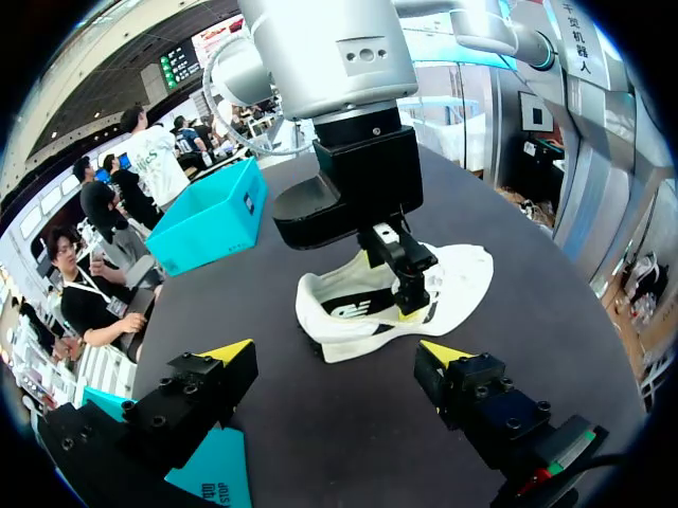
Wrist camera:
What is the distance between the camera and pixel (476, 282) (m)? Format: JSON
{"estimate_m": 0.251}
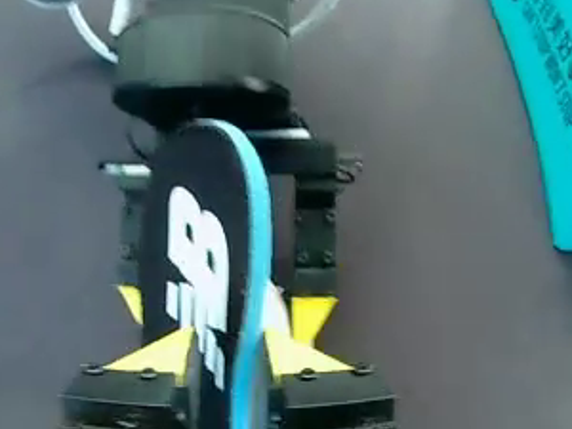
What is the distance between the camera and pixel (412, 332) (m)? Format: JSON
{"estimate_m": 0.249}
